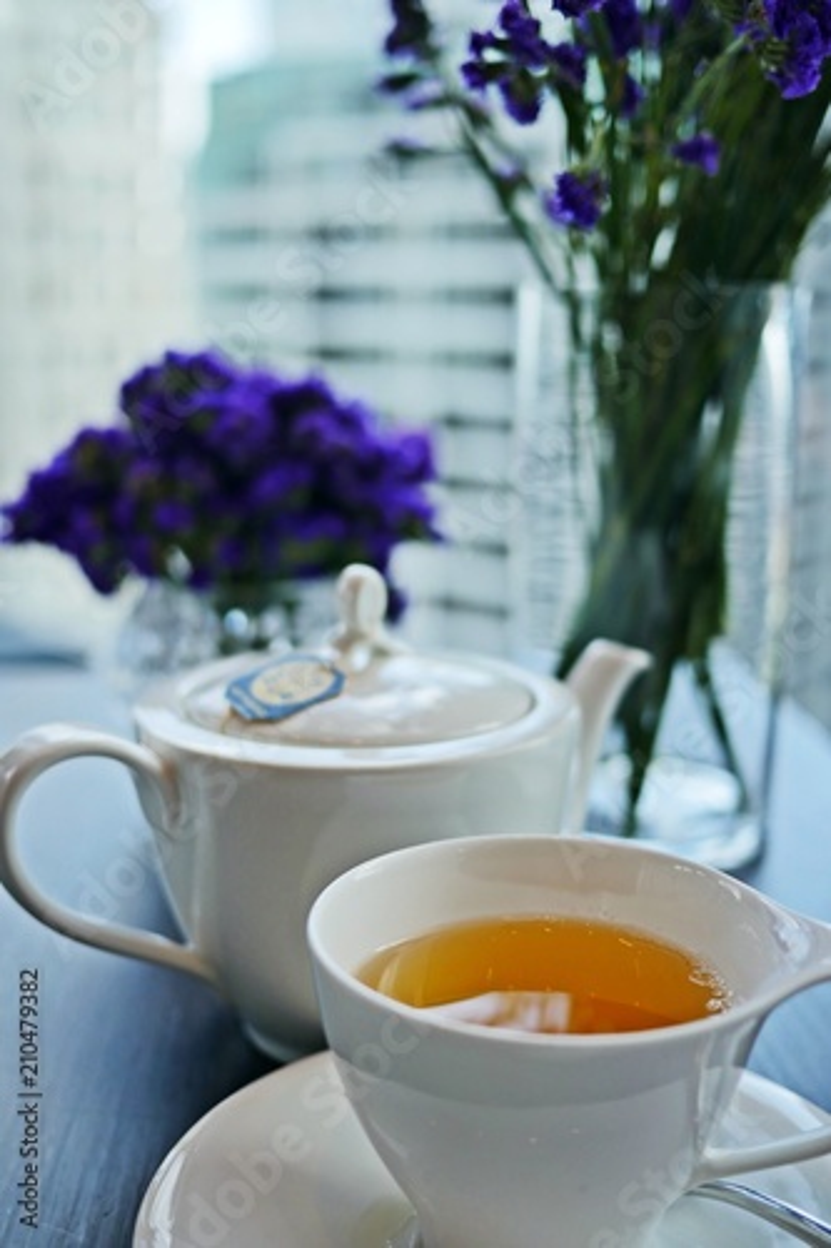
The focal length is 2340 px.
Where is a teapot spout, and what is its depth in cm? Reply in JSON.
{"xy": [597, 707], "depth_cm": 64.8}
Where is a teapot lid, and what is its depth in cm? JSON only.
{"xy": [358, 685], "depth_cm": 58.8}
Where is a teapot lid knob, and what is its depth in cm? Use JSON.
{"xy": [363, 615], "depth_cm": 60.4}
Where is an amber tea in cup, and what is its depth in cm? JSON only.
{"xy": [547, 977], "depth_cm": 50.4}
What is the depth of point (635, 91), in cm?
61.2
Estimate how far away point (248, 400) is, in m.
0.756
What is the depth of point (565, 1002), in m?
0.495
